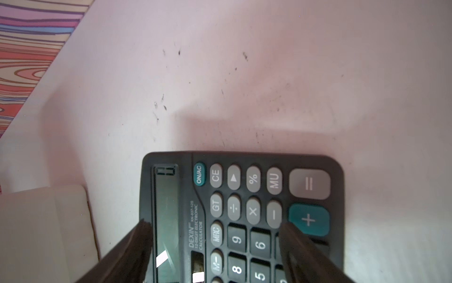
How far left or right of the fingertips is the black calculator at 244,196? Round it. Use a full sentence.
Lining my fingers up with the black calculator at 244,196 takes a sideways move of 2 cm right.
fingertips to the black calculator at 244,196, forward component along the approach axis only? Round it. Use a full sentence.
The remaining forward travel before the fingers are even with the black calculator at 244,196 is 2 cm.
